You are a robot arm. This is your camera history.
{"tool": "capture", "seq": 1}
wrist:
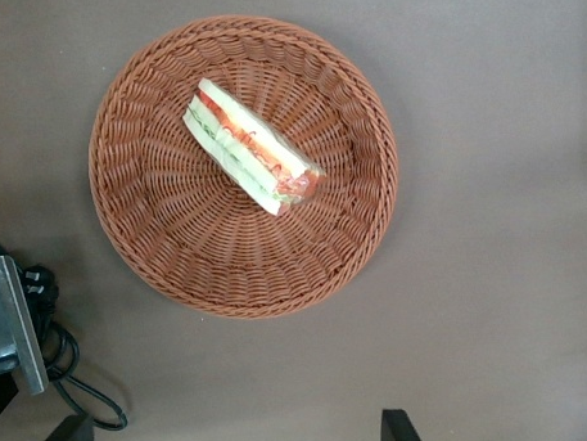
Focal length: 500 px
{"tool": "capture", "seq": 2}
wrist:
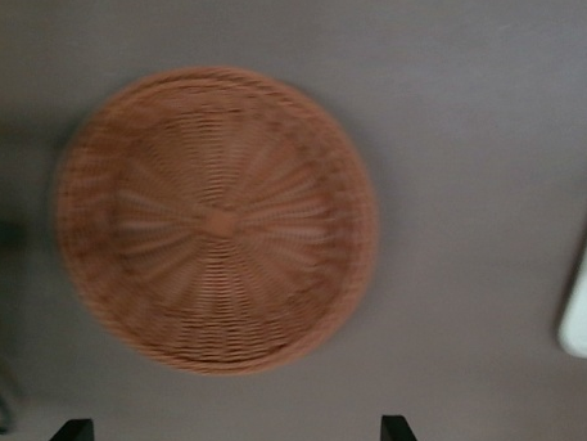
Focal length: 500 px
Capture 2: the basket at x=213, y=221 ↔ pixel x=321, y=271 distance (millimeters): 118
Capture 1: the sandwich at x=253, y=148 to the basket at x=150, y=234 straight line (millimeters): 147
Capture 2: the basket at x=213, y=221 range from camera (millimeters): 493
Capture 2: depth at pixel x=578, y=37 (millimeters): 460
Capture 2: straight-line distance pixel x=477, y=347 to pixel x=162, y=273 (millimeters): 346
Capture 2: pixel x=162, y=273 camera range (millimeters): 500
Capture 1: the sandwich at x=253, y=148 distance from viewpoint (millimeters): 452
